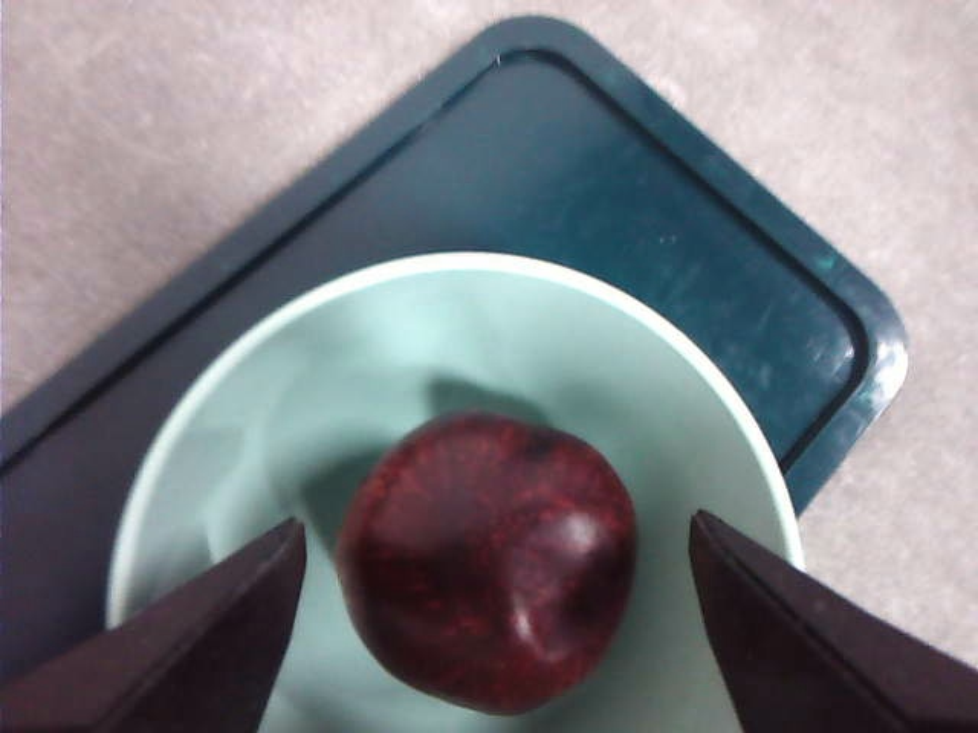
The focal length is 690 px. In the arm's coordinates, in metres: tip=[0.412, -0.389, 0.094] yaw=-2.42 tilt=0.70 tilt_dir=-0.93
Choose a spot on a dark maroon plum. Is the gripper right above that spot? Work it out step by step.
Dark maroon plum: pixel (489, 565)
Going straight down, the gripper lands at: (506, 534)
Error right in the image ~ -0.003 m
Error up in the image ~ -0.005 m
Image right, in the arm's axes = (cos(yaw), sin(yaw)) = (cos(-2.42), sin(-2.42)) = (-0.751, -0.661)
Image up, in the arm's axes = (-sin(yaw), cos(yaw)) = (0.661, -0.751)
Move = error right * image right + error up * image up = -0.003 * (-0.751, -0.661) + (-0.005) * (0.661, -0.751) = (-0.001, 0.006) m
Target = tip + move = (0.412, -0.389) + (-0.001, 0.006) = (0.411, -0.383) m
Distance to move = sqrt((-0.001)**2 + 0.006**2) = 0.006 m
Lined up (within 0.02 m)? 0.006 < 0.02, so yes
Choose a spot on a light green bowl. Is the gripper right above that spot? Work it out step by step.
Light green bowl: pixel (457, 304)
Going straight down, the gripper lands at: (506, 534)
Error right in the image ~ -0.009 m
Error up in the image ~ 0.053 m
Image right, in the arm's axes = (cos(yaw), sin(yaw)) = (cos(-2.42), sin(-2.42)) = (-0.751, -0.661)
Image up, in the arm's axes = (-sin(yaw), cos(yaw)) = (0.661, -0.751)
Move = error right * image right + error up * image up = -0.009 * (-0.751, -0.661) + 0.053 * (0.661, -0.751) = (0.042, -0.034) m
Target = tip + move = (0.412, -0.389) + (0.042, -0.034) = (0.454, -0.423) m
Distance to move = sqrt(0.042**2 + (-0.034)**2) = 0.054 m
Lined up (within 0.02 m)? 0.054 >= 0.02, so no
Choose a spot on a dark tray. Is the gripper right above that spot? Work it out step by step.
Dark tray: pixel (612, 170)
Going straight down, the gripper lands at: (506, 534)
Error right in the image ~ 0.037 m
Error up in the image ~ 0.114 m
Image right, in the arm's axes = (cos(yaw), sin(yaw)) = (cos(-2.42), sin(-2.42)) = (-0.751, -0.661)
Image up, in the arm's axes = (-sin(yaw), cos(yaw)) = (0.661, -0.751)
Move = error right * image right + error up * image up = 0.037 * (-0.751, -0.661) + 0.114 * (0.661, -0.751) = (0.048, -0.110) m
Target = tip + move = (0.412, -0.389) + (0.048, -0.110) = (0.460, -0.499) m
Distance to move = sqrt(0.048**2 + (-0.110)**2) = 0.120 m
Lined up (within 0.02 m)? 0.120 >= 0.02, so no
